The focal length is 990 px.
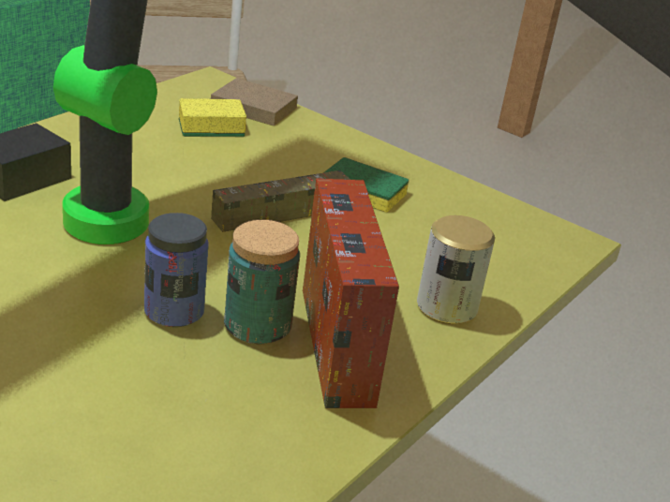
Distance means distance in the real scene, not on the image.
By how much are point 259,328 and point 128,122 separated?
293 millimetres

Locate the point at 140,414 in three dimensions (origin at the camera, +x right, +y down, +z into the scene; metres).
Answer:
(-0.190, 0.160, 0.972)

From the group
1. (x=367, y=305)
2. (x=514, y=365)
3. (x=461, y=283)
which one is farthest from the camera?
(x=514, y=365)

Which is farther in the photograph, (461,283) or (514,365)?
(514,365)

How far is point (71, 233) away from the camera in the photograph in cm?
122.3

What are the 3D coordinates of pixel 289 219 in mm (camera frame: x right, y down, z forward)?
(-61, -42, 1324)

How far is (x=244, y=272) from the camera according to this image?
40.90 inches

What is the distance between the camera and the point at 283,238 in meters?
1.053

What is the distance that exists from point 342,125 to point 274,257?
0.618 m

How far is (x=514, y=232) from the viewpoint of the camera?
1.371 meters

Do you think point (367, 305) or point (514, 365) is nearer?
point (367, 305)

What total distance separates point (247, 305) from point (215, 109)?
0.537m

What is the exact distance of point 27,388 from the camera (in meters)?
0.985

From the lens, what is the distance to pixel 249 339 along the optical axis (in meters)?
1.079

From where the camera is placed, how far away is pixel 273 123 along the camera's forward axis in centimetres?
156.6

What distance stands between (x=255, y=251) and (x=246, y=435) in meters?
0.189

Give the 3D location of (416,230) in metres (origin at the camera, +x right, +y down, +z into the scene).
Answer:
(0.110, -0.027, 1.342)

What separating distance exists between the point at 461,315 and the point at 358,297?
0.822 feet

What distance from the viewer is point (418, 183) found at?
1463mm

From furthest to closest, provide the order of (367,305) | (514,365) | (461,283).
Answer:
(514,365) > (461,283) > (367,305)

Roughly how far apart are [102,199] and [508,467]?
4.546ft

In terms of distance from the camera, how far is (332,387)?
997 mm
